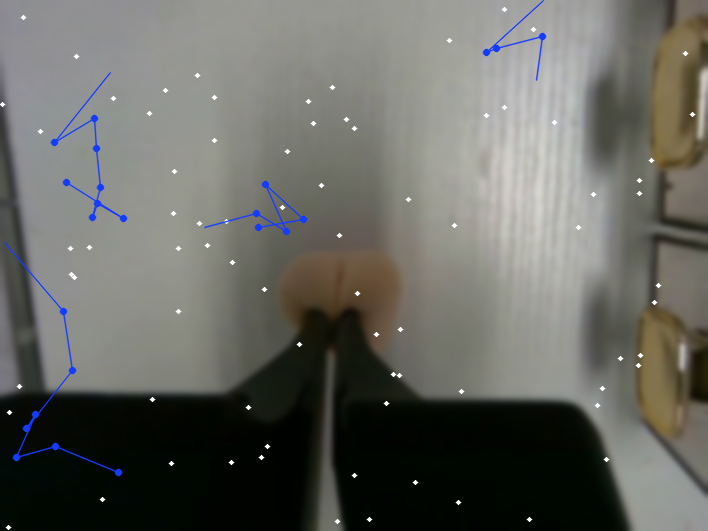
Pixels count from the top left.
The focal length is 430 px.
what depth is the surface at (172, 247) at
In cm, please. 18.9
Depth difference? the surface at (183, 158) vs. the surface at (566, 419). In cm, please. 14.8
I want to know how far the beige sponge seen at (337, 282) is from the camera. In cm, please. 15.1
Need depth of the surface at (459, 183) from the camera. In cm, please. 16.5
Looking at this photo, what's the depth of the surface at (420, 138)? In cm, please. 16.4
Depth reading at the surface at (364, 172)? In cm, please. 17.0
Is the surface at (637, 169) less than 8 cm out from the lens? No.
